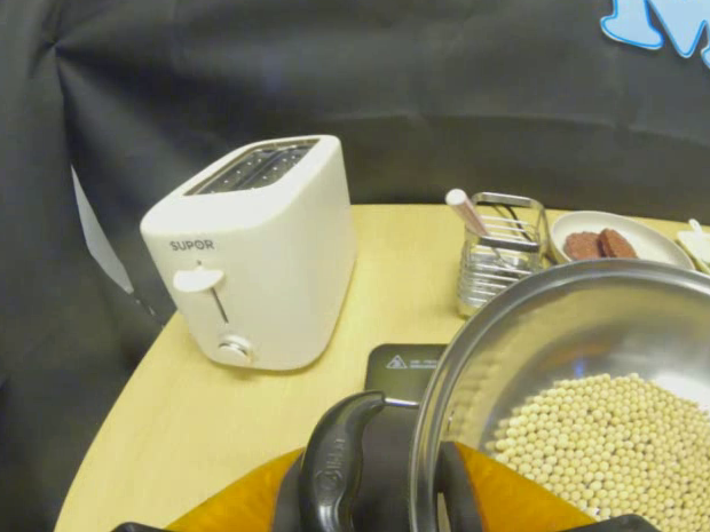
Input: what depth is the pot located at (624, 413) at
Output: Maybe 17.1 cm.
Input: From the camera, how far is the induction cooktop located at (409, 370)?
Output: It's 24.5 cm away.
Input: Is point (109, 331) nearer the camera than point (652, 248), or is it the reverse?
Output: Point (652, 248) sits closer.
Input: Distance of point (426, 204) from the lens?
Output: About 57.1 cm from the camera.
